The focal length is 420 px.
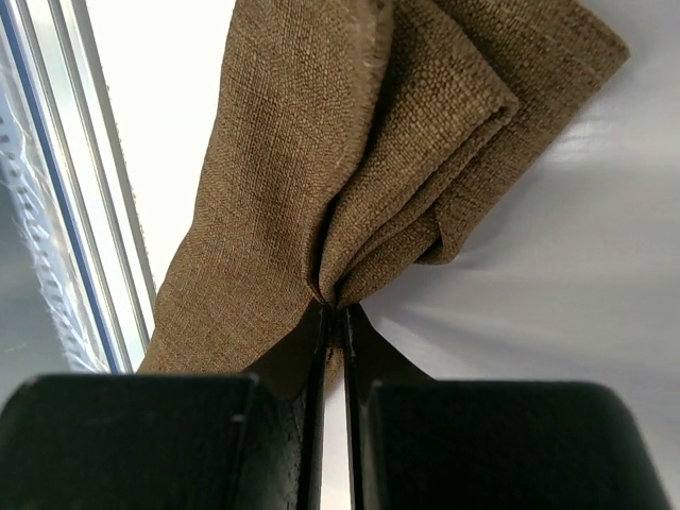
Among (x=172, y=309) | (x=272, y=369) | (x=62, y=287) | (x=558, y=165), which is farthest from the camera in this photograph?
(x=62, y=287)

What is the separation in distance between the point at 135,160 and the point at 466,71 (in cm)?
17.6

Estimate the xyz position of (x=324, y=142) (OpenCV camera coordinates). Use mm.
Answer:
(-4, -28, 104)

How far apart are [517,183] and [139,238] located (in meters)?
0.19

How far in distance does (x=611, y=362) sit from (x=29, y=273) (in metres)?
0.36

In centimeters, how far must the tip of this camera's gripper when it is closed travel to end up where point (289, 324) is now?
2.0

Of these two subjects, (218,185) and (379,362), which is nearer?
(379,362)

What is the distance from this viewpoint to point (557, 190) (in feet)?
0.36

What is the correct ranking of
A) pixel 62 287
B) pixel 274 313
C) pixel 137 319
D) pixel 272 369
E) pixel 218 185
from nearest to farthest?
pixel 272 369
pixel 218 185
pixel 274 313
pixel 137 319
pixel 62 287

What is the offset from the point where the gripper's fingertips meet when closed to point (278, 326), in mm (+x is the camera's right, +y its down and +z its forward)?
(-21, 10, 10)

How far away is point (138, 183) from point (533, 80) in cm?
18.6

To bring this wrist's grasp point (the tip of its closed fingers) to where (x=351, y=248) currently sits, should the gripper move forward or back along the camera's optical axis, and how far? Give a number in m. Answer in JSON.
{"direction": "back", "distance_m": 0.045}

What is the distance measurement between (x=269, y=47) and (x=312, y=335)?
0.242ft

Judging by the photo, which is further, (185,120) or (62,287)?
(62,287)

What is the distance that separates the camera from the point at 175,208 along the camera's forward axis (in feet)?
0.65

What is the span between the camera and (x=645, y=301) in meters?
0.11

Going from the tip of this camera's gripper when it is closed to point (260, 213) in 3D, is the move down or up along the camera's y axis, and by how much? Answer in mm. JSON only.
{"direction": "up", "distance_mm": 31}

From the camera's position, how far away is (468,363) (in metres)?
0.14

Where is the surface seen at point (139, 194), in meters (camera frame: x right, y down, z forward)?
(-0.102, -0.030, 0.210)

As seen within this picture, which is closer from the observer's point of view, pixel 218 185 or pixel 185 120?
pixel 218 185

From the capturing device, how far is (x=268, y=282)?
151 millimetres

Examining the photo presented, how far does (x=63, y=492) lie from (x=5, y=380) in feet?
1.71

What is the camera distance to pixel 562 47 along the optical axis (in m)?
0.08

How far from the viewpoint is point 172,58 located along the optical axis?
16.8 cm

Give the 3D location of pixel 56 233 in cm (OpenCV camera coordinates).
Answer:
(-18.3, -1.4, 26.5)

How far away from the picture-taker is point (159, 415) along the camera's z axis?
0.104 feet

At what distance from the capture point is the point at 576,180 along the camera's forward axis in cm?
10.7
